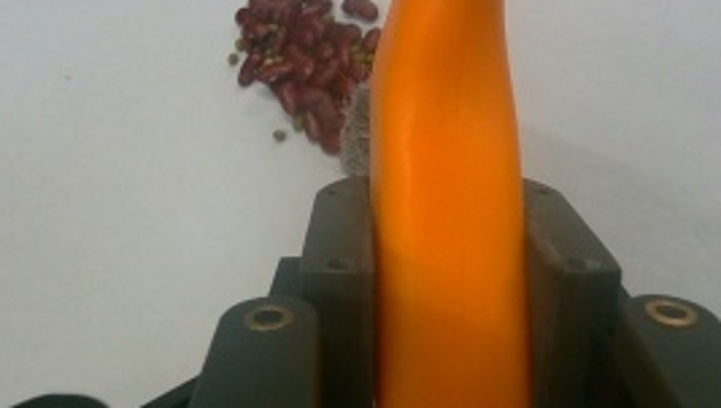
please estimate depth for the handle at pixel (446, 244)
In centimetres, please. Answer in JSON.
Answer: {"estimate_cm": 7.2}
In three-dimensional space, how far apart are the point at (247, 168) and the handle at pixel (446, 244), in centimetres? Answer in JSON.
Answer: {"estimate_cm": 16.7}
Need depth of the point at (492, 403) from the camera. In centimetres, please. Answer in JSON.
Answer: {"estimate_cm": 7.9}
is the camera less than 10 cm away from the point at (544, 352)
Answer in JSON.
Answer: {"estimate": true}
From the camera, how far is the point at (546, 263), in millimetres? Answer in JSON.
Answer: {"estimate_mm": 77}
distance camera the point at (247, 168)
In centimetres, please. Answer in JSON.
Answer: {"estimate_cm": 22.9}
